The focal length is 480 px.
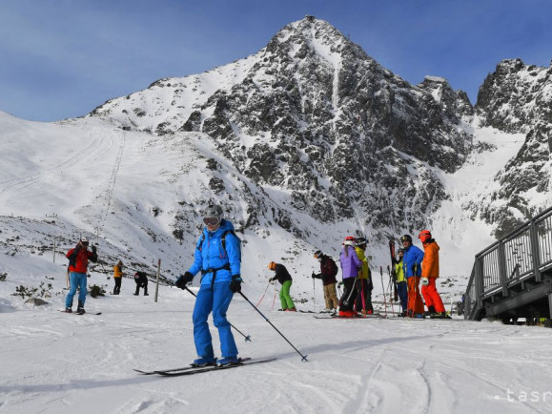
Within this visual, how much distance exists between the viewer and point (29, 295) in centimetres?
1546

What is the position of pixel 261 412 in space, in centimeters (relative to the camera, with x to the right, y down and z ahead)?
(-11, 152, 353)

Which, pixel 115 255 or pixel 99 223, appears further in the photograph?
pixel 99 223

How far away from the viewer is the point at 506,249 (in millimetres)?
11541

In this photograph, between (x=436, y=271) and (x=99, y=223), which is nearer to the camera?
(x=436, y=271)

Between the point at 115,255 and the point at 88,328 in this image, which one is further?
the point at 115,255

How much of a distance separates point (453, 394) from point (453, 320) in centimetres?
924

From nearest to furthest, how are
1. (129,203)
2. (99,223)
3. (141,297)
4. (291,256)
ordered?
(141,297), (99,223), (129,203), (291,256)

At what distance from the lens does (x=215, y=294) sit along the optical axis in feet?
19.3

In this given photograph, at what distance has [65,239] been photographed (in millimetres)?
35083

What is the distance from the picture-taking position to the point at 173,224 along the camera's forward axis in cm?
5874

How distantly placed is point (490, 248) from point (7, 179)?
183ft

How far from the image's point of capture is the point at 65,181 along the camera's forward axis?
58617 millimetres

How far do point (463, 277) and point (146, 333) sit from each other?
77032 millimetres

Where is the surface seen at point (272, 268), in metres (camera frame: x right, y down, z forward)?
(-0.12, 1.94, 15.05)

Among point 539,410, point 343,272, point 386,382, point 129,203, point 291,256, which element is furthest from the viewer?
point 291,256

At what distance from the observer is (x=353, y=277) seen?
39.2 ft

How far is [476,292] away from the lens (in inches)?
531

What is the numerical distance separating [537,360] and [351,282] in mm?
6659

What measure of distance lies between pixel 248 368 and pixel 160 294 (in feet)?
60.0

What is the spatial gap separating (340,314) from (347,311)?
188 millimetres

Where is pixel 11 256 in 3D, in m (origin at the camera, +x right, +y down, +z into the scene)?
(-12.07, 2.25, 21.56)

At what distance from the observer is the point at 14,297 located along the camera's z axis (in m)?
14.8
